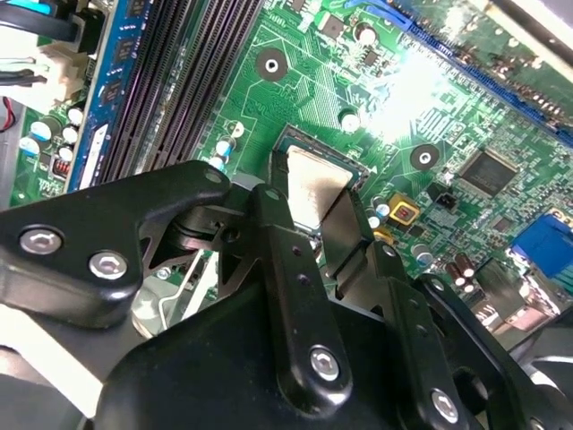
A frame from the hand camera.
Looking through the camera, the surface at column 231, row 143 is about 0.15 m away.
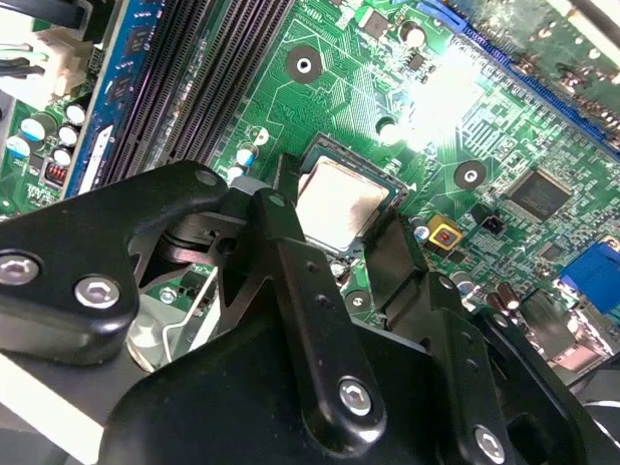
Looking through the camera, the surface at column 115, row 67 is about 0.11 m away.
